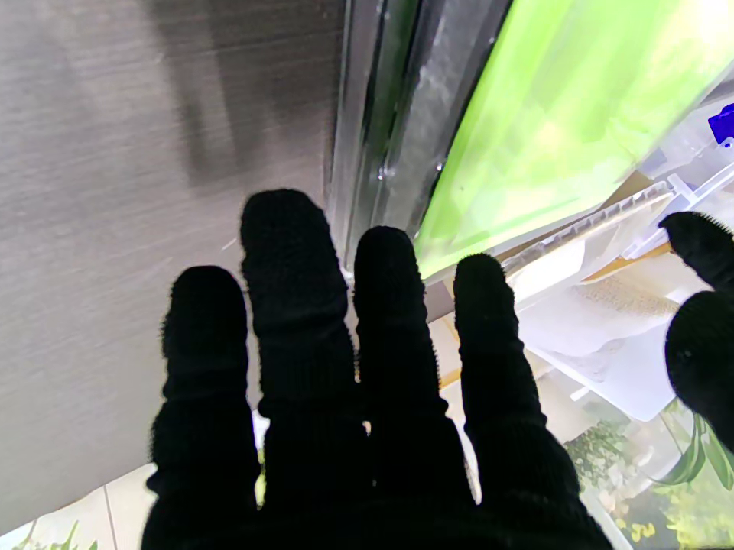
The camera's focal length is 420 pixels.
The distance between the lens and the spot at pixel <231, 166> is fifteen centimetres.
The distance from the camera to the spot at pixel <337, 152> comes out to sixteen centimetres.
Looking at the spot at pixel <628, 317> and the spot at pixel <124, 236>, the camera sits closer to the spot at pixel <124, 236>.
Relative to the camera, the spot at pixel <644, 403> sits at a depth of forty-one centimetres.
